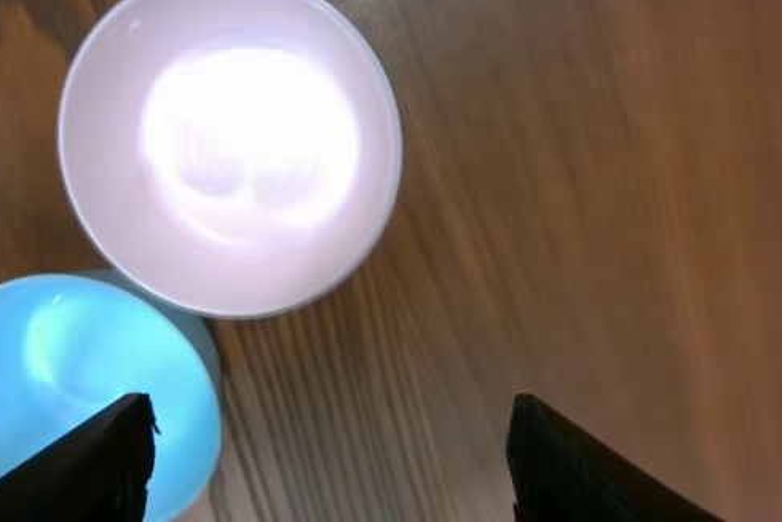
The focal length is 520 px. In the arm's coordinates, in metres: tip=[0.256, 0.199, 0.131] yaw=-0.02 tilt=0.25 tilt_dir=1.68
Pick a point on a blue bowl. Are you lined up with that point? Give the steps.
Blue bowl: at (55, 345)
Where the gripper would land: (339, 274)
Error right in the image ≈ -0.139 m
Error up in the image ≈ -0.054 m
Image right, in the arm's axes = (cos(yaw), sin(yaw)) = (cos(-0.02), sin(-0.02)) = (1.000, -0.020)
Image up, in the arm's axes = (-sin(yaw), cos(yaw)) = (0.020, 1.000)
Move = error right * image right + error up * image up = -0.139 * (1.000, -0.020) + (-0.054) * (0.020, 1.000) = (-0.140, -0.051) m
Goal = tip + move = (0.256, 0.199) + (-0.140, -0.051) = (0.116, 0.148) m
Length of the move = sqrt((-0.140)^2 + (-0.051)^2) = 0.149 m
Lined up (within 0.02 m)? 0.149 >= 0.02, so no
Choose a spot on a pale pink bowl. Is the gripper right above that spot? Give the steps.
Pale pink bowl: at (232, 123)
Where the gripper would land: (339, 274)
Error right in the image ≈ -0.048 m
Error up in the image ≈ 0.053 m
Image right, in the arm's axes = (cos(yaw), sin(yaw)) = (cos(-0.02), sin(-0.02)) = (1.000, -0.020)
Image up, in the arm's axes = (-sin(yaw), cos(yaw)) = (0.020, 1.000)
Move = error right * image right + error up * image up = -0.048 * (1.000, -0.020) + 0.053 * (0.020, 1.000) = (-0.047, 0.054) m
Goal = tip + move = (0.256, 0.199) + (-0.047, 0.054) = (0.209, 0.253) m
Length of the move = sqrt((-0.047)^2 + 0.054^2) = 0.072 m
Lined up (within 0.02 m)? 0.072 >= 0.02, so no
